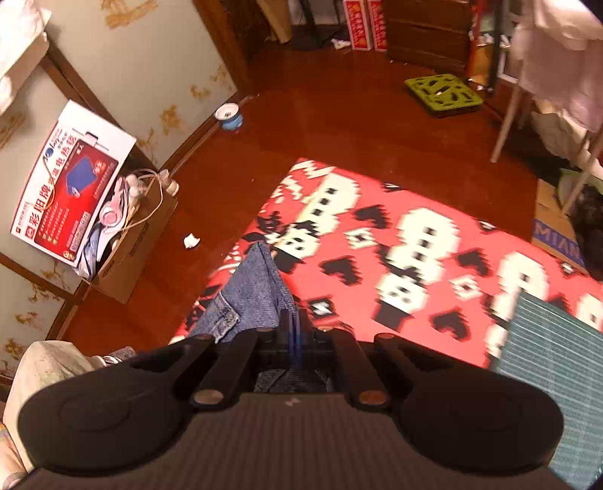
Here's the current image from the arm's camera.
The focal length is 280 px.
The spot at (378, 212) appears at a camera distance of 31.9 centimeters.
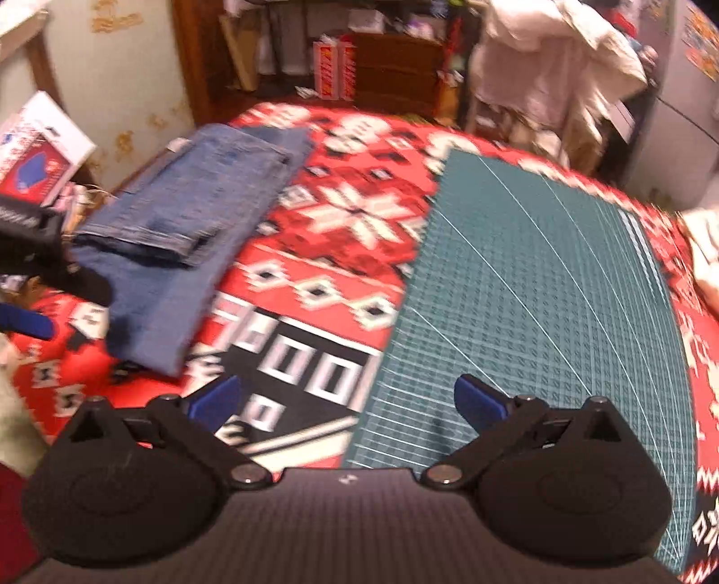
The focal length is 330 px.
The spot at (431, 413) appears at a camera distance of 19.5 centimeters.
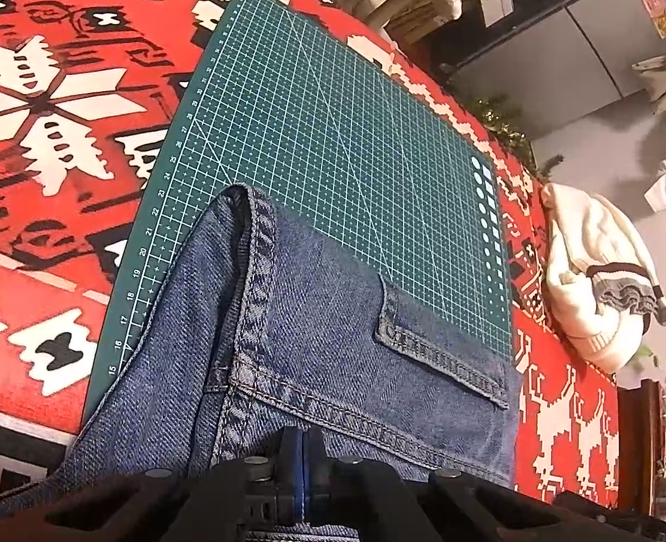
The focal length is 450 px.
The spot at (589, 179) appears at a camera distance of 153.5 centimeters.
